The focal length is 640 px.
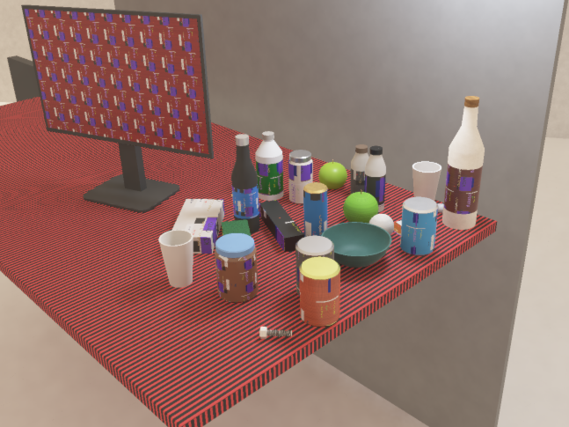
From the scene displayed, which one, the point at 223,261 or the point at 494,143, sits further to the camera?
the point at 494,143

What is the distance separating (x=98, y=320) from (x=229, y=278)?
0.853ft

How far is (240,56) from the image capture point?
2220 mm

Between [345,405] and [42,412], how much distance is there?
107.3 centimetres

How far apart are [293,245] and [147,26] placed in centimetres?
60.1

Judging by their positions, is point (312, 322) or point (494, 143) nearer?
point (312, 322)

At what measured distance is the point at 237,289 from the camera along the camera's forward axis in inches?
48.26

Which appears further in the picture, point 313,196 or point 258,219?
point 258,219

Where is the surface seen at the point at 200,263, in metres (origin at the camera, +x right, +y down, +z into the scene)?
(-0.183, 0.109, 1.383)

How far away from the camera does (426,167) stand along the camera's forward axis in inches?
63.45

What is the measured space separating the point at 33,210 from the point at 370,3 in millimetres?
1056

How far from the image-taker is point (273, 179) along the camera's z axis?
1.628m

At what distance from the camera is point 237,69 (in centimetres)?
225.7

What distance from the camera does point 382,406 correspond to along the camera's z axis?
2.244 m

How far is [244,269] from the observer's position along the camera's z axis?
3.972 ft

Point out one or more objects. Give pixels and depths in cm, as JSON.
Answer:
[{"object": "bottle", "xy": [375, 176], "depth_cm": 153.3}, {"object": "box", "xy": [201, 222], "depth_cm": 146.3}, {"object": "can", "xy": [319, 291], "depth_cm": 113.3}, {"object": "jar", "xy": [299, 174], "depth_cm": 158.4}]

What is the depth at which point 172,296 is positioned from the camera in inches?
50.13

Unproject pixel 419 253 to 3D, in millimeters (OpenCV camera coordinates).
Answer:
(289, 85, 1380)
